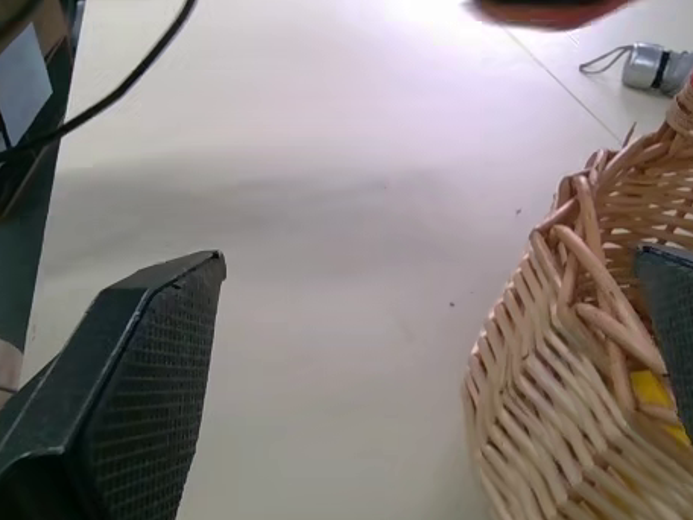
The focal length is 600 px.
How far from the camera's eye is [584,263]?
0.561ft

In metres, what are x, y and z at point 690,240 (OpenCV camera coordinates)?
(0.162, -0.009, 0.275)

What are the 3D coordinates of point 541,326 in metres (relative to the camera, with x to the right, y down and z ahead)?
(0.059, 0.020, 0.181)

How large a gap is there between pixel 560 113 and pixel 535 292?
314mm

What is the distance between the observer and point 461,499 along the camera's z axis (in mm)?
225

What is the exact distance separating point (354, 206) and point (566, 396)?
202 millimetres

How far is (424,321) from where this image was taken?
285mm

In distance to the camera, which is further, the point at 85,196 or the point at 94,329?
the point at 85,196

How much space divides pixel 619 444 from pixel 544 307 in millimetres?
46

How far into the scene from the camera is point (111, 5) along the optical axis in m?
0.54

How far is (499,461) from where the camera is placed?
20.4 centimetres

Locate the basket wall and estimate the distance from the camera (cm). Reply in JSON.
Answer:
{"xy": [614, 438], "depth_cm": 15.2}

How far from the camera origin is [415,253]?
1.054 ft

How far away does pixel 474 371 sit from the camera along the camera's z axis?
228 millimetres

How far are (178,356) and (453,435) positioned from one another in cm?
18.6

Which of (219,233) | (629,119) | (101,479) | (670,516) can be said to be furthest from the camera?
(629,119)

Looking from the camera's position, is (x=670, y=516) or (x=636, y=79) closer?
(x=670, y=516)

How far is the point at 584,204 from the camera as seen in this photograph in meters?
0.19
